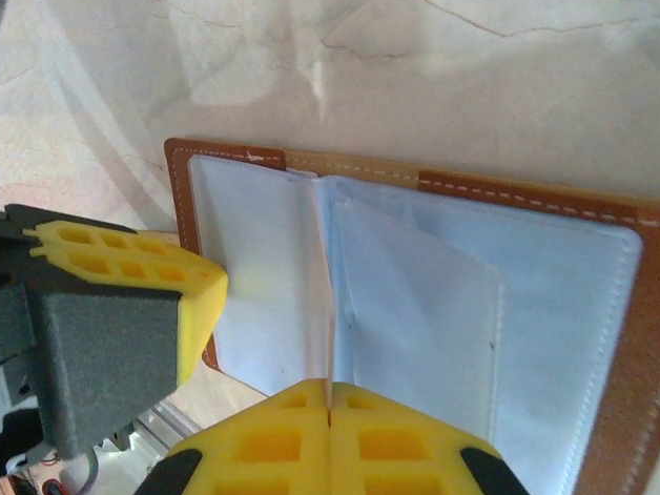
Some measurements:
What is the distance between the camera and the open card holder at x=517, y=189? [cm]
8.9
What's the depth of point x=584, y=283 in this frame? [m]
0.086
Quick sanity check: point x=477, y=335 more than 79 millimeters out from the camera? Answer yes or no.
Yes.
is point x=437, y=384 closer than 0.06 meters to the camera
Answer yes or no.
No.
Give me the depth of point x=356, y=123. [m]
0.108
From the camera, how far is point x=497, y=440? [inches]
4.4
